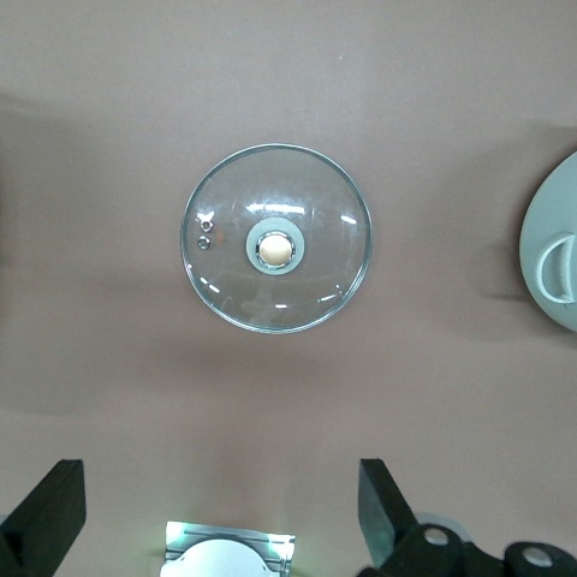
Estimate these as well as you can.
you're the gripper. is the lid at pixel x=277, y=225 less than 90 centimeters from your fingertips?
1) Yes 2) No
1
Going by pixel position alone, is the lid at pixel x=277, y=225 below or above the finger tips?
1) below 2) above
2
